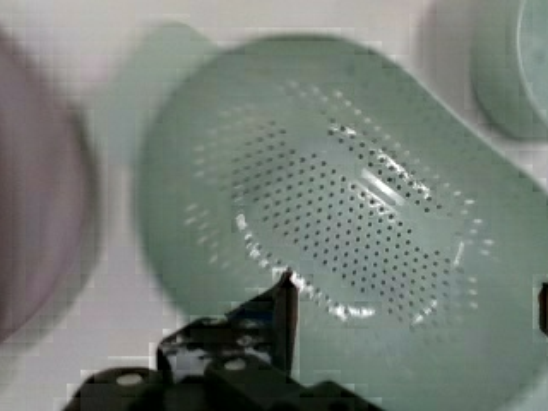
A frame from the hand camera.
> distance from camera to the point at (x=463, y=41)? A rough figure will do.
33 cm
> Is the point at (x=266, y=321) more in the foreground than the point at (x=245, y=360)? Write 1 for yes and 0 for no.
0
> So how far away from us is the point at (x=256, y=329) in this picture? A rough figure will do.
12 cm
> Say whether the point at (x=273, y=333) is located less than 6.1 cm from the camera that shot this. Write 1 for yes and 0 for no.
0
